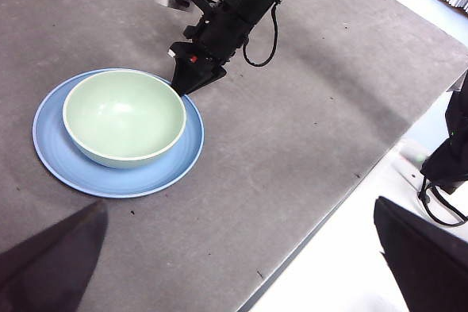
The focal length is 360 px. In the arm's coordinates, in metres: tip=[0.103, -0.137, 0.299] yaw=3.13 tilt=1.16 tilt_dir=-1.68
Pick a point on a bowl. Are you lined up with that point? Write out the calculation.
Bowl: at (124, 117)
Where the gripper would land if lowered vertically: below the picture
Gap right in the picture ≈ -0.106 m
Gap up in the picture ≈ 0.288 m
Picture right, in the arm's axes = (cos(yaw), sin(yaw)) = (cos(3.13), sin(3.13)) = (-1.000, 0.012)
Picture up, in the arm's axes = (-sin(yaw), cos(yaw)) = (-0.012, -1.000)
Move = gap right × picture right + gap up × picture up = -0.106 × (-1.000, 0.012) + 0.288 × (-0.012, -1.000) = (0.103, -0.289) m
New position = tip + move = (0.103, -0.137) + (0.103, -0.289) = (0.206, -0.426) m
Length of the move = √(0.103² + (-0.289)²) = 0.307 m
Lined up (within 0.02 m)? 0.307 ≥ 0.02, so no
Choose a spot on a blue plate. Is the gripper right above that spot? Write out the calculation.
Blue plate: at (71, 167)
Where the gripper would land if lowered vertically: below the picture
Gap right in the picture ≈ -0.144 m
Gap up in the picture ≈ 0.195 m
Picture right, in the arm's axes = (cos(yaw), sin(yaw)) = (cos(3.13), sin(3.13)) = (-1.000, 0.012)
Picture up, in the arm's axes = (-sin(yaw), cos(yaw)) = (-0.012, -1.000)
Move = gap right × picture right + gap up × picture up = -0.144 × (-1.000, 0.012) + 0.195 × (-0.012, -1.000) = (0.142, -0.197) m
New position = tip + move = (0.103, -0.137) + (0.142, -0.197) = (0.245, -0.334) m
Length of the move = √(0.142² + (-0.197)²) = 0.243 m
Lined up (within 0.02 m)? 0.243 ≥ 0.02, so no
